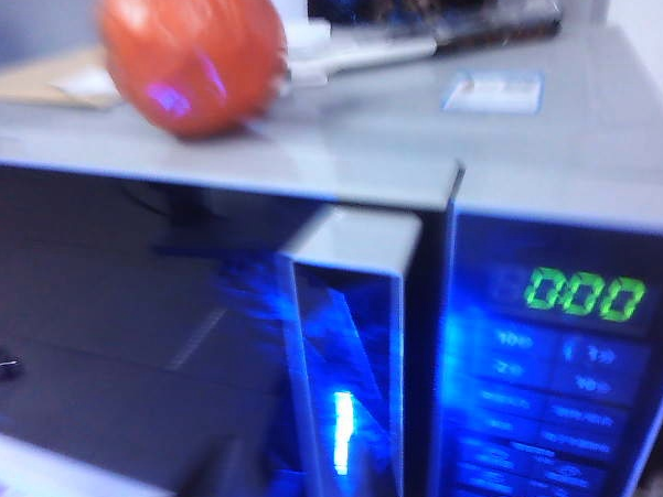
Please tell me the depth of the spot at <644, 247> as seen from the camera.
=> 145 millimetres
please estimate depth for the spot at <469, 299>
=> 175 millimetres
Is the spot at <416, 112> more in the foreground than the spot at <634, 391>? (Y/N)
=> N
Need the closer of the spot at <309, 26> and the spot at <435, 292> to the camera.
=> The spot at <435, 292>
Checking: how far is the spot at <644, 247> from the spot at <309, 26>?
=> 397 millimetres
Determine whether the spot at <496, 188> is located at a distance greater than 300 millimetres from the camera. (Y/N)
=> N
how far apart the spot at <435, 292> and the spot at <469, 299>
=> 12 millimetres
